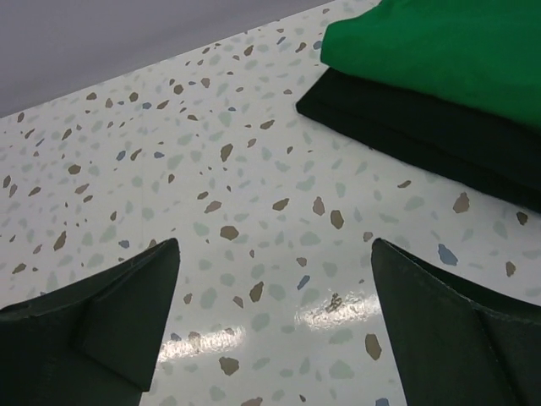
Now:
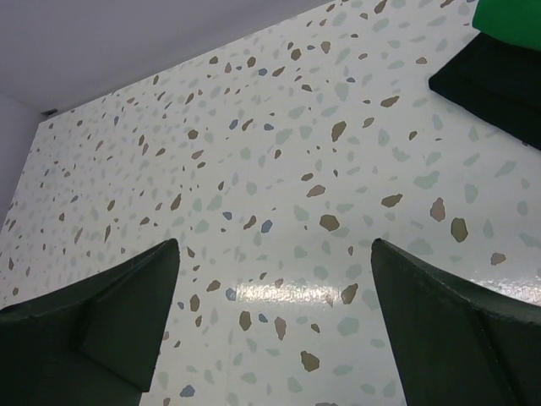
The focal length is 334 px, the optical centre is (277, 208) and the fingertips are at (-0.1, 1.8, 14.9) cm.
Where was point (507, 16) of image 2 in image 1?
[342, 54]
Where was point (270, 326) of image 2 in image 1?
[185, 343]
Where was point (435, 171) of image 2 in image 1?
[312, 176]
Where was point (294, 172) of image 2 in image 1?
[190, 192]
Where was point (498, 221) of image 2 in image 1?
[363, 207]
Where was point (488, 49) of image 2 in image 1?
[334, 79]
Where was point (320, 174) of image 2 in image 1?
[215, 191]
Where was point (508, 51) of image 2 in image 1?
[347, 80]
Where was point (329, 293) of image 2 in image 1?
[238, 296]
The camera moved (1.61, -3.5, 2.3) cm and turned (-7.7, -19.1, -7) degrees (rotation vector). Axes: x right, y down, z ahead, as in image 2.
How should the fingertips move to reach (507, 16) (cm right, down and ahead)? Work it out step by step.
Same point in image 1: (342, 54)
Lens distortion: small
Without the rotation = (342, 54) rotated by (7.7, 19.1, 7) degrees = (510, -15)
Disparity in y = -15 - 16 = -31 px
Pixels from centre = -15 - 208 = -223 px
Depth = (focal length · move down - pixels from centre · move ahead) / disparity = (334 · (-3.5) - (-223) · 2.3) / (-31) = (-1169 - (-512.9)) / (-31) = -656.1 / (-31) = 21.2 cm
Right of the camera ≈ 14.9 cm
Down from the camera ≈ -12.4 cm
Offset = (right, down, depth) - fingertips = (14.9, -12.4, 21.2) - (-0.1, 1.8, 14.9) = (15.0, -14.2, 6.3) cm
Would closing now pinch that exact spot? no
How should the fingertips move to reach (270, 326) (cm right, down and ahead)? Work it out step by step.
Same point in image 1: (185, 343)
Lens distortion: small
Without the rotation = (185, 343) rotated by (7.7, 19.1, 7) degrees = (288, 284)
Disparity in y = 284 - 326 = -42 px
Pixels from centre = 284 - 208 = 76 px
Depth = (focal length · move down - pixels from centre · move ahead) / disparity = (334 · (-3.5) - 76 · 2.3) / (-42) = (-1169 - 174.8) / (-42) = -1343.8 / (-42) = 32.0 cm
Right of the camera = (x - centre x) · depth / focal length = (270 - 277) · 32.0 / 334 = -0.7 cm
Down from the camera = (y - centre y) · depth / focal length = (326 - 208) · 32.0 / 334 = 11.3 cm
Offset = (right, down, depth) - fingertips = (-0.7, 11.3, 32.0) - (-0.1, 1.8, 14.9) = (-0.6, 9.5, 17.1) cm
Would closing now pinch that exact spot? no
